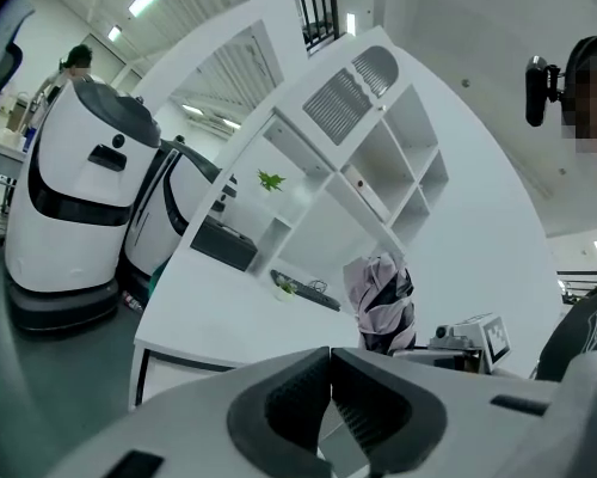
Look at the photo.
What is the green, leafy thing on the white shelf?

A plant

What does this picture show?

It shows a gripper's view of a white desk with shelves in a bright indoor workspace.

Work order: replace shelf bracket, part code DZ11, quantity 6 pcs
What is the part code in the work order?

DZ11

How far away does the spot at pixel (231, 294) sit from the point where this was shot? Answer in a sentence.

The camera is 46.2 cm from the spot at pixel (231, 294).

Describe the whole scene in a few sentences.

A wide, distorted view shows an indoor room with a white desk and shelving unit in the middle. Two rounded white and black machines that look like robots stand on the left, with a person behind them. A dark gripper is at the bottom, near a crumpled pinkish and black item on the desk.

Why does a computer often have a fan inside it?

The fan moves air to keep the parts from overheating.

